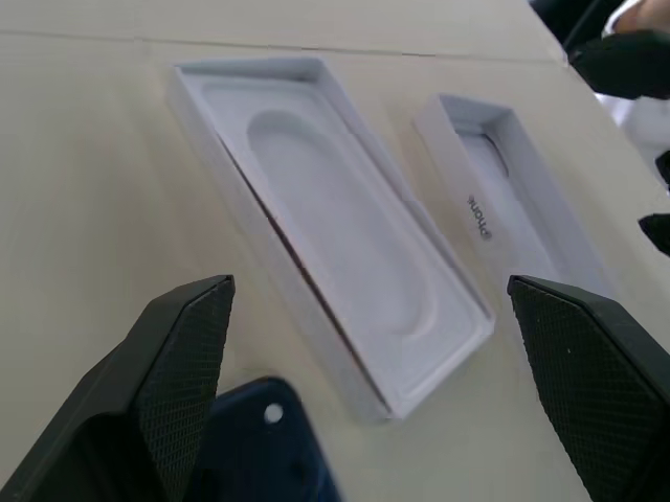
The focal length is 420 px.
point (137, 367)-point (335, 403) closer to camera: Point (137, 367).
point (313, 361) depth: 16.3 centimetres.
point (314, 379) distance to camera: 15.9 centimetres.
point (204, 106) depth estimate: 17.8 centimetres.
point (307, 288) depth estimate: 16.5 centimetres.
